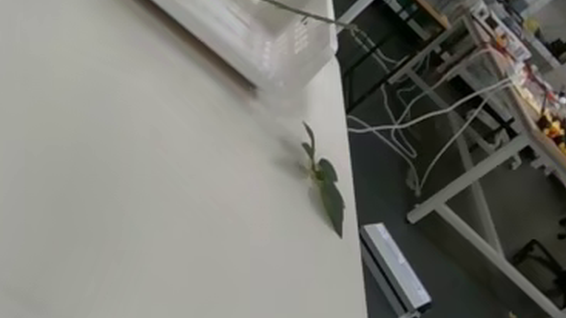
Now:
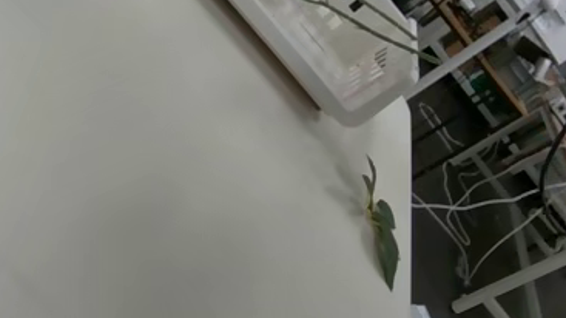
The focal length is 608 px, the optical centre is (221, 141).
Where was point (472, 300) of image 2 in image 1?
[425, 208]
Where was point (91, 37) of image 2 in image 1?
[48, 81]
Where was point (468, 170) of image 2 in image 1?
[405, 86]
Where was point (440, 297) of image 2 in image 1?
[395, 211]
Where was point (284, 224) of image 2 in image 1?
[242, 204]
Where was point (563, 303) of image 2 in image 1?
[508, 193]
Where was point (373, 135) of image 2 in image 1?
[308, 99]
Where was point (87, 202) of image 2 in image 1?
[79, 232]
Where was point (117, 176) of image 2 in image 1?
[98, 202]
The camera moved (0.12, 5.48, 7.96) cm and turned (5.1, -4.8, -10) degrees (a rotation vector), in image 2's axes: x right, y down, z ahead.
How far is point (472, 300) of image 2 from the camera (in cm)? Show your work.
Match in image 1: (425, 208)
Lens distortion: small
Without the rotation = (425, 208) rotated by (-5.1, 4.8, 10) degrees = (467, 307)
Disparity in y = 307 - 300 = 7 px, too small to triangulate
Depth by eye: about 281.3 cm
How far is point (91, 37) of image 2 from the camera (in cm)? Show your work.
Match in image 1: (48, 81)
Lens distortion: small
Without the rotation = (48, 81) rotated by (-5.1, 4.8, 10) degrees = (111, 112)
Disparity in y = 112 - 37 = 75 px
Pixels from centre = 112 - 141 = -29 px
Depth = (focal length * move down - pixels from centre * move ahead) / disparity = (608 * 5.48 - (-29) * 7.96) / 75 = (3331.84 - (-230.84)) / 75 = 3562.68 / 75 = 47.5 cm
